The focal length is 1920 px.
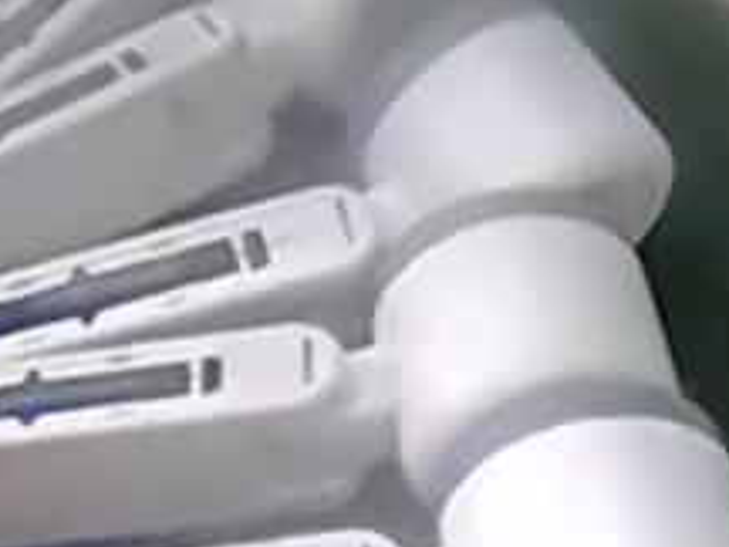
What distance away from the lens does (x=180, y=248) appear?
424mm

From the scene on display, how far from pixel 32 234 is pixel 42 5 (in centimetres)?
6.7

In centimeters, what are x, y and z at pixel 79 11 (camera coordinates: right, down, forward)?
(-7.2, -6.6, 48.3)

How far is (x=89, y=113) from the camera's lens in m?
0.453

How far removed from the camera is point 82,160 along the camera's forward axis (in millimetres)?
456

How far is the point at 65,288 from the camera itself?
42.4 centimetres

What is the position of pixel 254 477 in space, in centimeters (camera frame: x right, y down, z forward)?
(-2.3, 4.3, 40.5)

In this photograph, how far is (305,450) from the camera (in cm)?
40.3

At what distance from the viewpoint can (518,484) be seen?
36.5 centimetres

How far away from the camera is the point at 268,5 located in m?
0.484

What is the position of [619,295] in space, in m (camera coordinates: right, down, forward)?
(0.053, 0.005, 0.405)

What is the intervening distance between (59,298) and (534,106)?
0.369ft

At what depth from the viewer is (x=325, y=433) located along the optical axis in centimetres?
40.1

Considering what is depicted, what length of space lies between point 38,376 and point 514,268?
0.104 metres

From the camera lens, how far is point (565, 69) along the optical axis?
42.2 cm
